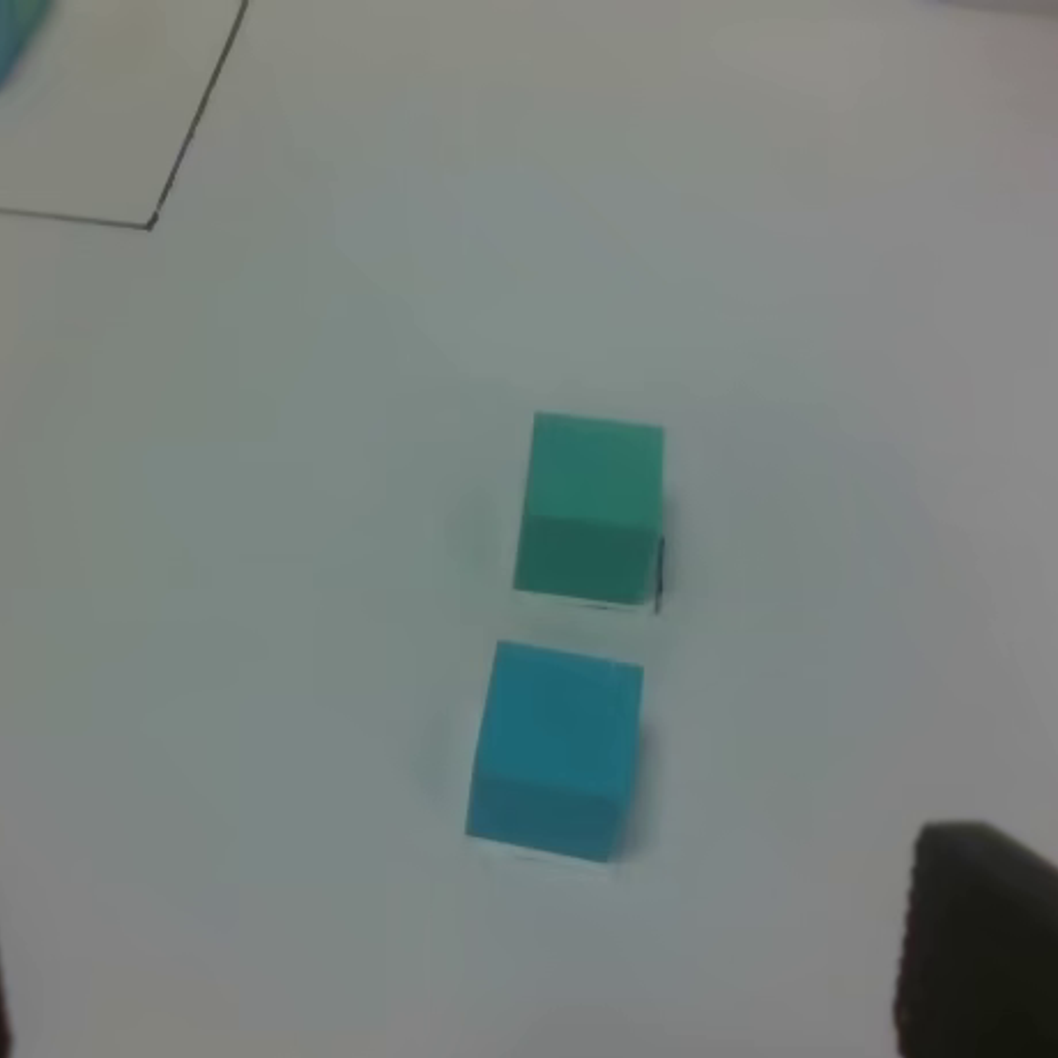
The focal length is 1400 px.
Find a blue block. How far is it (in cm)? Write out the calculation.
Location: (557, 737)
Endpoints: (540, 850), (576, 656)
Size in the image = sqrt((576 - 540)^2 + (850 - 656)^2) = 197 px
Physical size: about 5.3 cm
Depth = focal length * physical size / size in the image = 1400 * 5.3 / 197 = 37.7 cm
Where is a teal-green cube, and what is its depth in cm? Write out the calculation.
Location: (594, 493)
Endpoints: (583, 598), (605, 422)
Size in the image = sqrt((605 - 583)^2 + (598 - 422)^2) = 177 px
Physical size: about 5.4 cm
Depth = focal length * physical size / size in the image = 1400 * 5.4 / 177 = 42.7 cm
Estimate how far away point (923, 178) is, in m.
0.570
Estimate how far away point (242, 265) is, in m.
0.525
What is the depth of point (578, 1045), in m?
0.348
